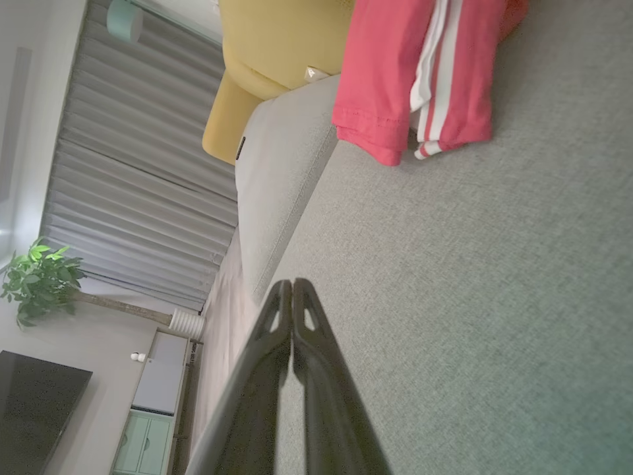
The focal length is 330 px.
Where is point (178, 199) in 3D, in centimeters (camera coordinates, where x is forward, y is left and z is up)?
(374.0, 162.4, 44.7)

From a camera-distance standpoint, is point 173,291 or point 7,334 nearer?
point 7,334

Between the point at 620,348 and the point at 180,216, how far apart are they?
408.9 centimetres

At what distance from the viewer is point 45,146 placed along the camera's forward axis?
316.6 cm

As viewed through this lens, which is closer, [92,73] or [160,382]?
[160,382]

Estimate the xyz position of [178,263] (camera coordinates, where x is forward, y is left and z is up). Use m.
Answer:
(3.974, 1.751, -0.328)

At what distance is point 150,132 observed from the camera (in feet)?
11.34

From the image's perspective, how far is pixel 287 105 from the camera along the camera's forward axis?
1078 mm

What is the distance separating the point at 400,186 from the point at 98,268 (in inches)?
174.60

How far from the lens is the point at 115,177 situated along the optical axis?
11.449ft

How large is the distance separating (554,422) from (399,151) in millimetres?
169

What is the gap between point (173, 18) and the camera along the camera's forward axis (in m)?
3.06

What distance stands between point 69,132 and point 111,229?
1.10 m

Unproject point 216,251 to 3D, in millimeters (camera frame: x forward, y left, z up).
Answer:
(4057, 1276, -180)

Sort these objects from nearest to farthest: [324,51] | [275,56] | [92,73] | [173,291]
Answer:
1. [324,51]
2. [275,56]
3. [92,73]
4. [173,291]

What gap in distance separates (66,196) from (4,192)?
0.55m

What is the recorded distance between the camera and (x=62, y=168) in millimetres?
3327

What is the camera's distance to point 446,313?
0.17 m

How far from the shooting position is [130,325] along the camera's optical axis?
3343 mm

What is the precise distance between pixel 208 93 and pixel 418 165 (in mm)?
3767

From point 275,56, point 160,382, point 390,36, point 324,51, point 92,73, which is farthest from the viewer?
point 92,73

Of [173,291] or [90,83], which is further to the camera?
[173,291]

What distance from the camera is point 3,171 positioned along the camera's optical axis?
2.96 m
